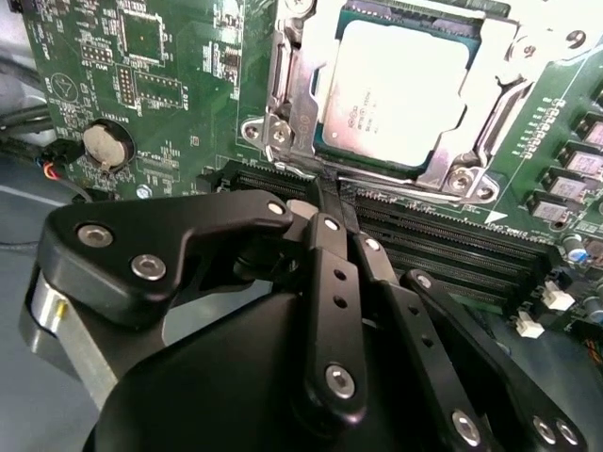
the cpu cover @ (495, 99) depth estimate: 117 millimeters.
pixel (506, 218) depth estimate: 149 millimeters.
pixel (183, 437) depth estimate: 51 millimeters.
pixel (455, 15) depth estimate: 107 millimeters.
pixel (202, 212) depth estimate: 93 millimeters.
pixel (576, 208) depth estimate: 139 millimeters.
